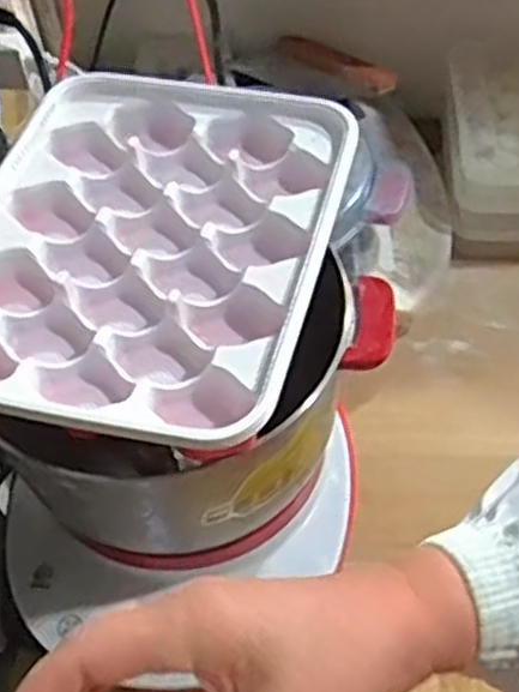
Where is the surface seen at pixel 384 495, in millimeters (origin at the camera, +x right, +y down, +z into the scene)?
(109, 132, 760)

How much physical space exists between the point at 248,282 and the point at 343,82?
0.477 meters

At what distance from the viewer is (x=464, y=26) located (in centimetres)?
92.0

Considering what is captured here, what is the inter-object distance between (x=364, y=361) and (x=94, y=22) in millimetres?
502

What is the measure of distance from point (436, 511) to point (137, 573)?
0.900 feet

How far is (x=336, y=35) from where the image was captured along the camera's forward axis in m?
0.981

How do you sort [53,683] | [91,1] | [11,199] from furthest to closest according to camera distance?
[91,1] > [11,199] > [53,683]

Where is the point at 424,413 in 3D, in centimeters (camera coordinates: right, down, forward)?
(15.6, 6.5, 82.7)

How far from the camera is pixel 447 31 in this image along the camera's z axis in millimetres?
935

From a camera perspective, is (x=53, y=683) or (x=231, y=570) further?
(x=231, y=570)

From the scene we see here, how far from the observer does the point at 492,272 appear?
932 mm

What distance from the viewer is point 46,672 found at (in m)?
0.295

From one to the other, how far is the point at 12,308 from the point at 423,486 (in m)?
0.403

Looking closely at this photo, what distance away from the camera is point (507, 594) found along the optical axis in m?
0.311

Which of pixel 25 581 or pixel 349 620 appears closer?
pixel 349 620

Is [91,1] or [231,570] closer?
[231,570]

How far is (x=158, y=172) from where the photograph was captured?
618mm

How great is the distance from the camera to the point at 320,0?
3.000 ft

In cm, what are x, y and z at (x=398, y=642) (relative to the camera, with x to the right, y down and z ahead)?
(4.8, 10.2, 29.6)

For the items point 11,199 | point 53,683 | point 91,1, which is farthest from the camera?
point 91,1

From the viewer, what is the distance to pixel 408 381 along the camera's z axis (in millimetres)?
850

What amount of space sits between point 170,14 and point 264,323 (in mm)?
502
